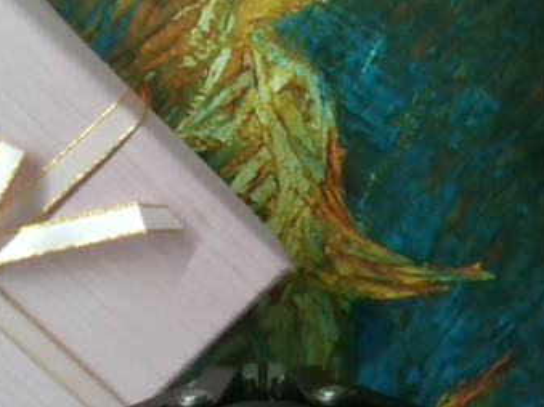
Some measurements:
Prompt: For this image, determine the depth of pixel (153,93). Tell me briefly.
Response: In camera coordinates, pixel (153,93) has a depth of 31.2 cm.

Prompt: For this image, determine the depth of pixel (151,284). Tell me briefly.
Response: In camera coordinates, pixel (151,284) has a depth of 23.9 cm.

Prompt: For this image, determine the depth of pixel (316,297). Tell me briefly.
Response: In camera coordinates, pixel (316,297) has a depth of 29.7 cm.

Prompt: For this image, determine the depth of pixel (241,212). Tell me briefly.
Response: In camera coordinates, pixel (241,212) has a depth of 24.7 cm.

